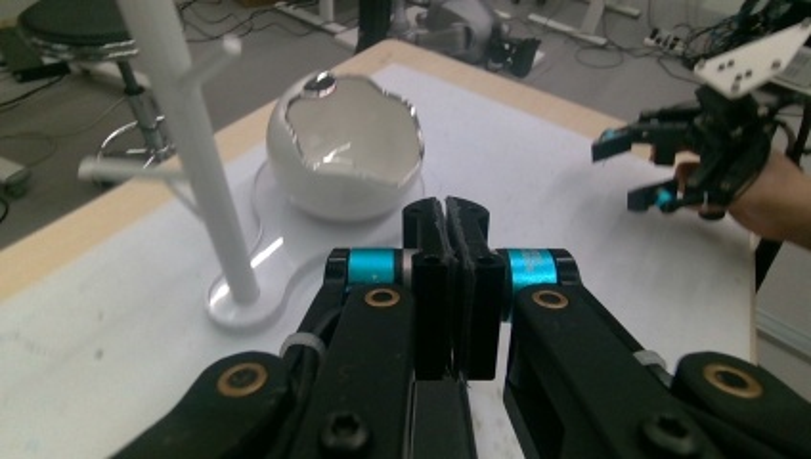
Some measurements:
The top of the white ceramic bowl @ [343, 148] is 4.7 in above the table.
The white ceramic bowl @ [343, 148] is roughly 5.1 in across.
